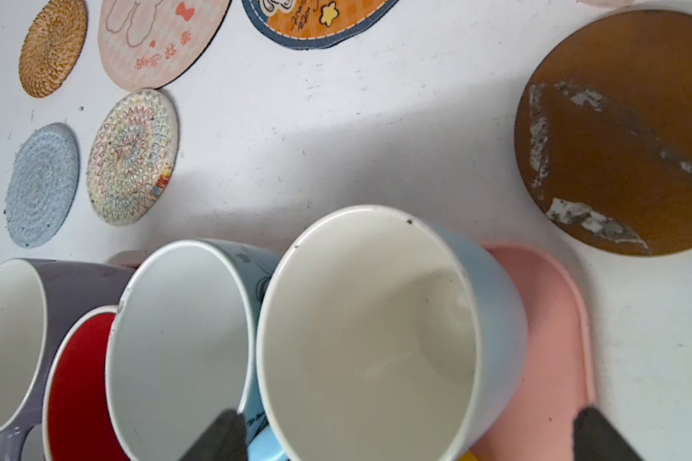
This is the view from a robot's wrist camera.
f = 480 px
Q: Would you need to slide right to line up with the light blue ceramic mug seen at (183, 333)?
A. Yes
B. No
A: B
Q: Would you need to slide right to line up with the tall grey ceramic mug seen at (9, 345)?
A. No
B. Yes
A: A
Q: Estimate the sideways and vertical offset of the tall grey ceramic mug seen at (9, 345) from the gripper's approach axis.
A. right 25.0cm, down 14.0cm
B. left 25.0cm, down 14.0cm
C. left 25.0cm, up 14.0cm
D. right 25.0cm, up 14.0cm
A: B
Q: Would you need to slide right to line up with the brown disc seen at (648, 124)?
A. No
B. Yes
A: B
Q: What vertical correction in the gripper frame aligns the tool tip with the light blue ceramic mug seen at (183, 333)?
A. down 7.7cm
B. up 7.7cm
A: A
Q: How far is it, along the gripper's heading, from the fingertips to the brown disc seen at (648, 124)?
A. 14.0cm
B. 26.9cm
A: A
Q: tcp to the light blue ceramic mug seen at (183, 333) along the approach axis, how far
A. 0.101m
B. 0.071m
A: A
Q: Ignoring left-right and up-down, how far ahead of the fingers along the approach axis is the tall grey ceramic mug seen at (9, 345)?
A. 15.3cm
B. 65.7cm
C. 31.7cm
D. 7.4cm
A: A
